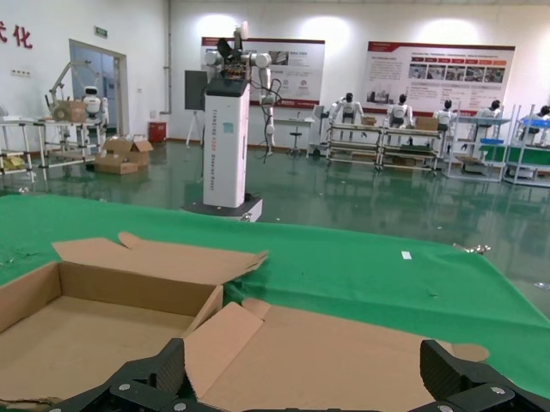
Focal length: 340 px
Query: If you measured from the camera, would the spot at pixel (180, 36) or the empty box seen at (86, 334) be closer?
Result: the empty box seen at (86, 334)
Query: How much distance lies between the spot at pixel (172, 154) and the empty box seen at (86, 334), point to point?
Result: 6.16 m
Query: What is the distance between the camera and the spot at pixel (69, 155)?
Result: 4.88 m
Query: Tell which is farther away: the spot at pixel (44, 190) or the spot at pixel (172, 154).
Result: the spot at pixel (172, 154)
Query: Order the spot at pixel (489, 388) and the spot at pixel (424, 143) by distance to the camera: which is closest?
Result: the spot at pixel (489, 388)
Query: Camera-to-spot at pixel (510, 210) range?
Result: 4.02 m
